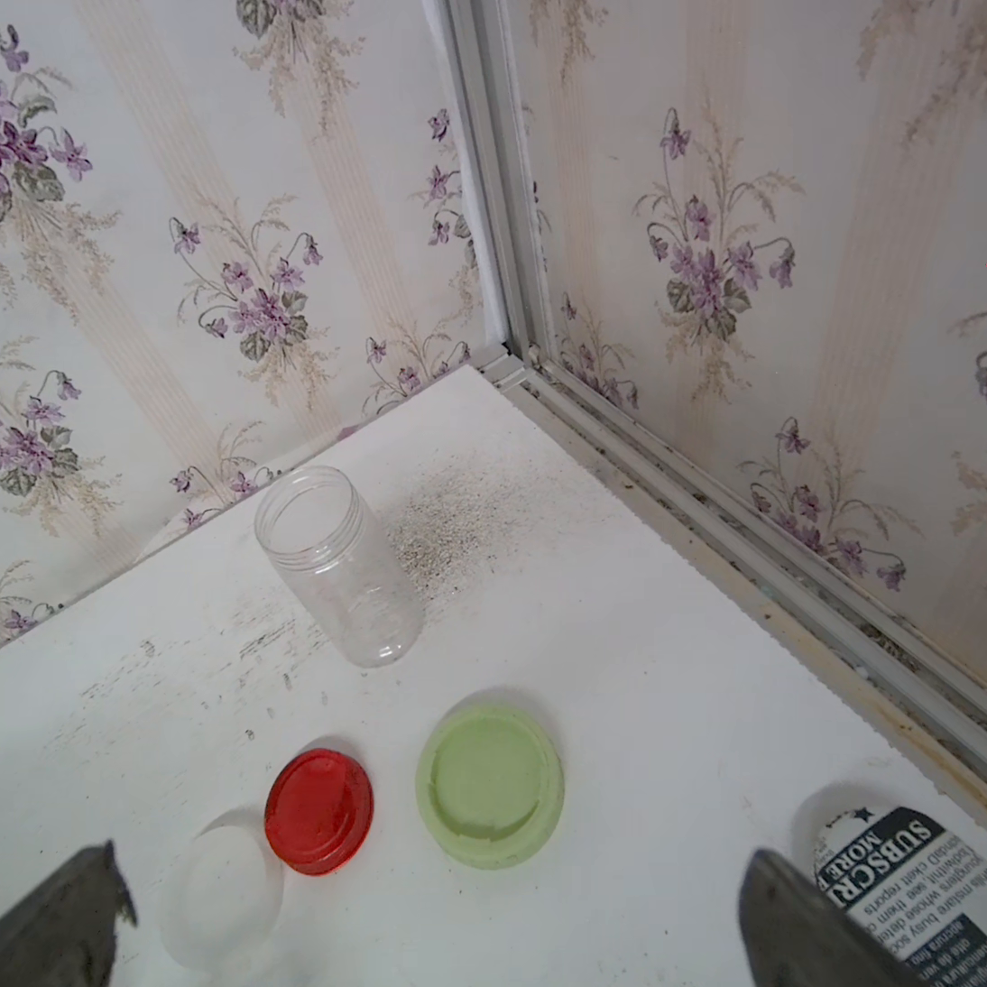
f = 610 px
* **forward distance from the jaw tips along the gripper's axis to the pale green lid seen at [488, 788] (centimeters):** 17.8
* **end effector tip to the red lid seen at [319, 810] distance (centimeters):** 27.4
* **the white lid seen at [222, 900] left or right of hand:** left
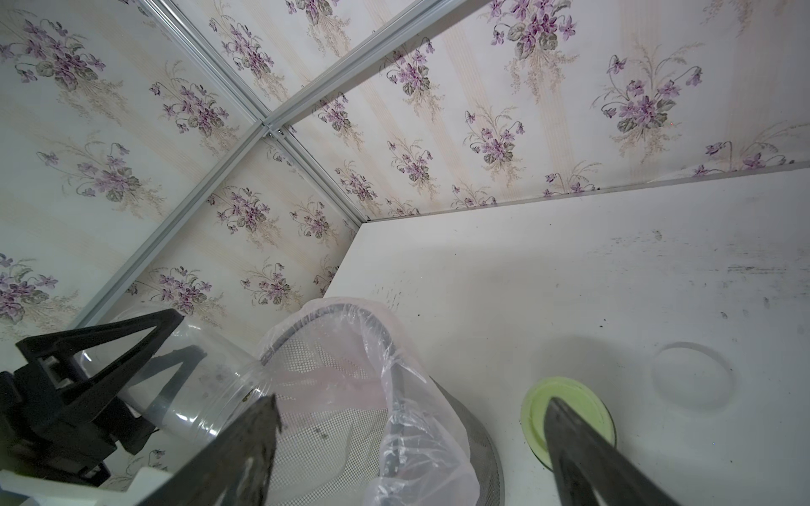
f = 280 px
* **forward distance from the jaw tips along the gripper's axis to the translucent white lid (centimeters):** 17.0
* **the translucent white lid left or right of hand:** right
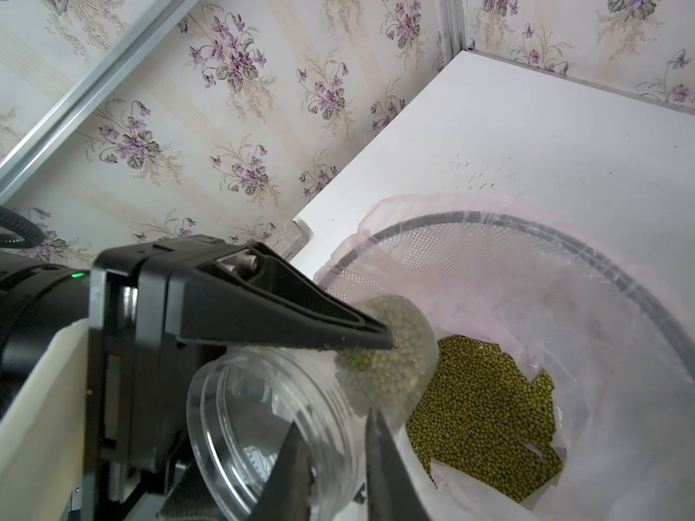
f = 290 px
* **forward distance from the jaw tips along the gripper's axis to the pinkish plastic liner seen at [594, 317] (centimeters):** 7.2
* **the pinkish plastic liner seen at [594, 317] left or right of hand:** right
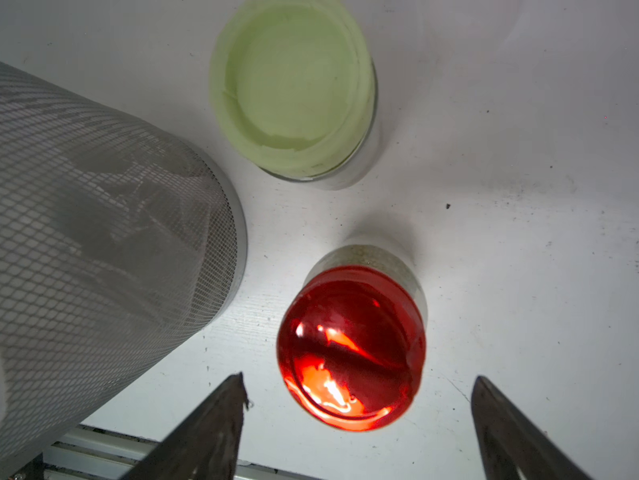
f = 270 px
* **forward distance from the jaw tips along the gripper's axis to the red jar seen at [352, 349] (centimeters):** 1.2
